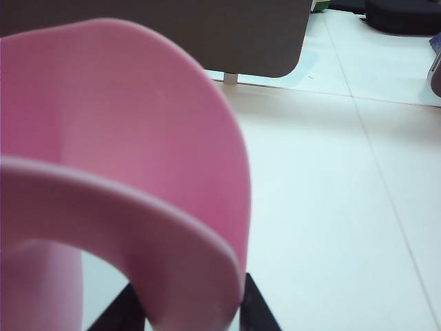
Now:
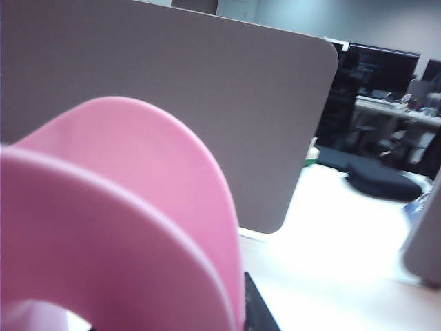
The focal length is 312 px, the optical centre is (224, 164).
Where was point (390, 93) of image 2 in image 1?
out of view
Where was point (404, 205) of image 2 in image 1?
[431, 38]
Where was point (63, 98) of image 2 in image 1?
out of view
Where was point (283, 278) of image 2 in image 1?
[301, 117]
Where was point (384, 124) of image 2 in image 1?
out of view
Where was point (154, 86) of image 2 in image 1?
out of view
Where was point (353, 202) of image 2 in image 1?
[373, 41]
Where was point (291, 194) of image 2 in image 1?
[305, 22]
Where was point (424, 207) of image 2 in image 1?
out of view
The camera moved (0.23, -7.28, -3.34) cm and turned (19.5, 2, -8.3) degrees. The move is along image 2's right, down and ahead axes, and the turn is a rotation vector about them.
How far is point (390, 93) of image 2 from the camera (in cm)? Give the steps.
Same point in image 1: out of view, so can't triangulate
Depth by eye ≈ 349.7 cm
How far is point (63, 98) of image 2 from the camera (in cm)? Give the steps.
Same point in image 1: out of view, so can't triangulate
Depth by eye ≈ 52.5 cm
